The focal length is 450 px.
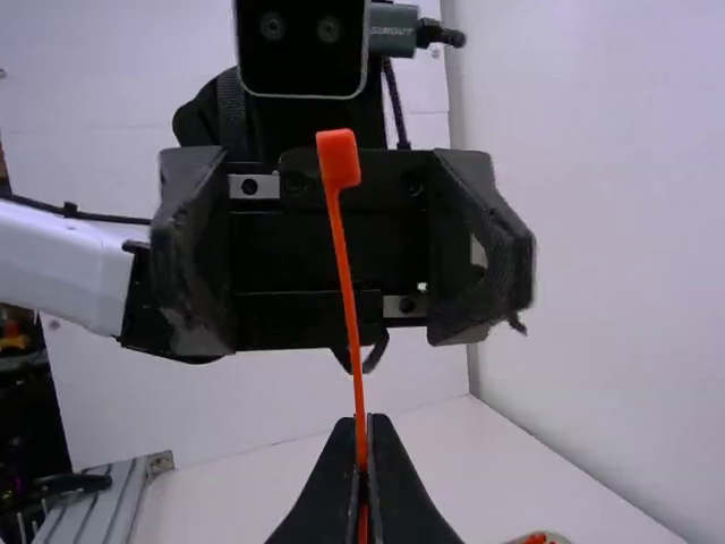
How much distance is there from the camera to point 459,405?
0.944m

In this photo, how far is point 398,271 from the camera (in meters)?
0.166

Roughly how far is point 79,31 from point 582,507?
1031mm

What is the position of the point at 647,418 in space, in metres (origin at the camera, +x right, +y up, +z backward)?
(0.380, -0.190, -0.590)

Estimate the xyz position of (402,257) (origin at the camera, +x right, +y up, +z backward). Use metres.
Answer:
(0.014, 0.007, -0.166)

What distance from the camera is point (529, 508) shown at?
2.015ft

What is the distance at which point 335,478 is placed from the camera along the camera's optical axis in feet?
0.217

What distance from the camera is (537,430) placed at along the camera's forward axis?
81.0cm

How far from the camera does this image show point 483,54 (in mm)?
817

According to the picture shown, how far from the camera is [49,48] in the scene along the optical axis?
683mm

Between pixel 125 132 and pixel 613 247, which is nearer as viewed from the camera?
pixel 613 247

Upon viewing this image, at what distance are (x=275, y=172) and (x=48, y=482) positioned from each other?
31.01 inches

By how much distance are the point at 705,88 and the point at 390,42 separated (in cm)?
50.3

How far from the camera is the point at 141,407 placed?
77.9 cm

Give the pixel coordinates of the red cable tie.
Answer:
(350, 307)

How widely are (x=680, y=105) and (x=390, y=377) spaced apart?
65.7cm

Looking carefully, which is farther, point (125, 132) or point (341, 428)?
point (125, 132)

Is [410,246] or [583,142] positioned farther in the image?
[583,142]
